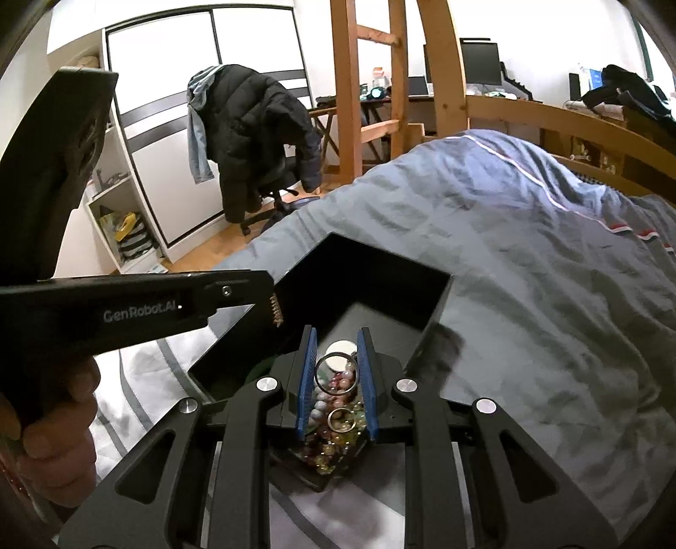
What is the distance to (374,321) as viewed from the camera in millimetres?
240

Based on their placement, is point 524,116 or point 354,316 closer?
point 354,316

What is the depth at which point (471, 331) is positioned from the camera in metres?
0.21

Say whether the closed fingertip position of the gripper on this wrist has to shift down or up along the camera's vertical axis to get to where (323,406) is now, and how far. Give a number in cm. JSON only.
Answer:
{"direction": "down", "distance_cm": 6.1}

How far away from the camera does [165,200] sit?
1.51m

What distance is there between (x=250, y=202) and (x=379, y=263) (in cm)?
126.2

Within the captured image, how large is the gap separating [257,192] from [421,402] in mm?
1409

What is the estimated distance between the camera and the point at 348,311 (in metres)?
0.25

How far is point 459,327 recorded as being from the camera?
0.22 meters

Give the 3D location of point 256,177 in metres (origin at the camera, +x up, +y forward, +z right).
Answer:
(0.495, 1.239, -0.421)

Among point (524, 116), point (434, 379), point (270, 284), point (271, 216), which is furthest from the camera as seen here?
point (271, 216)

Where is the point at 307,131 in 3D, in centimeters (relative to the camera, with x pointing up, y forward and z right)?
(61.7, 101.3, -13.3)

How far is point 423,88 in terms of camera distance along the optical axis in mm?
1381

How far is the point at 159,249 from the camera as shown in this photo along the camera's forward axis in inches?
65.35

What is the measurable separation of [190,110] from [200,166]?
0.32m

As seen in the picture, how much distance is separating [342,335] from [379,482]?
134 millimetres

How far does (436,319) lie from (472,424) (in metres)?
0.12

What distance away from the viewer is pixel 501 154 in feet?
1.18

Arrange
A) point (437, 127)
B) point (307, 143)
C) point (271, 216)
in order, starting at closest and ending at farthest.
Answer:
1. point (437, 127)
2. point (307, 143)
3. point (271, 216)

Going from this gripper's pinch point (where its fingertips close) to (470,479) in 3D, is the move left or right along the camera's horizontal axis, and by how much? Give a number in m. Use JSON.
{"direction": "right", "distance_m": 0.036}

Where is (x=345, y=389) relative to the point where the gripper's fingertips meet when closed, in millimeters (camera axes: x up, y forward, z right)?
(-52, 56, 4)

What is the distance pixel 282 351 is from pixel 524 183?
431mm

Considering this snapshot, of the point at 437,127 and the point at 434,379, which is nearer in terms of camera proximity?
the point at 434,379

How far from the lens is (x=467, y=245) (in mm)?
257

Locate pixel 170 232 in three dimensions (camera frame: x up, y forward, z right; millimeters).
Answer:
(294, 1612, -1227)

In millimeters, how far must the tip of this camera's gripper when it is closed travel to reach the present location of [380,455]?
97

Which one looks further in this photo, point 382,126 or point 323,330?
point 382,126
